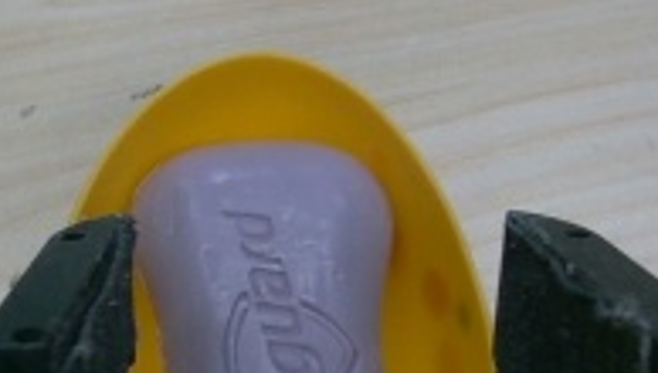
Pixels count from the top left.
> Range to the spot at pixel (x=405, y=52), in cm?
22.2
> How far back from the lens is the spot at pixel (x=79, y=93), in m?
0.204
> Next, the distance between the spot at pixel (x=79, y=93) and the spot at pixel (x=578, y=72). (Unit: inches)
5.7
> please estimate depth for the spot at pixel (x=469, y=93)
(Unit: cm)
21.8
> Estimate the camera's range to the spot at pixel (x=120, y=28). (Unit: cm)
21.4
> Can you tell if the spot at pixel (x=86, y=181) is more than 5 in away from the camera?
yep
